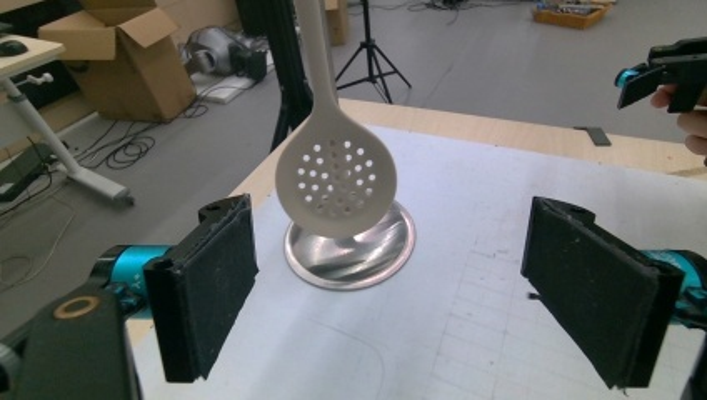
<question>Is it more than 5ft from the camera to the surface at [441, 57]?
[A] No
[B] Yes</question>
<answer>[B] Yes</answer>
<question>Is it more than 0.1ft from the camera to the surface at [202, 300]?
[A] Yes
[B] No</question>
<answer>[A] Yes</answer>
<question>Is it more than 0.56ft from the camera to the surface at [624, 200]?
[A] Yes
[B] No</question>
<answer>[A] Yes</answer>
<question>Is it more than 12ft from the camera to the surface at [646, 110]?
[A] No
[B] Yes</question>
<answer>[A] No</answer>
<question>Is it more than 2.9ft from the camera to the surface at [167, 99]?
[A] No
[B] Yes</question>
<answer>[B] Yes</answer>
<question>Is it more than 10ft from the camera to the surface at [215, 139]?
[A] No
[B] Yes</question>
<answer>[A] No</answer>
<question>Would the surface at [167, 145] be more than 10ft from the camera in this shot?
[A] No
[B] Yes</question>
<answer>[A] No</answer>
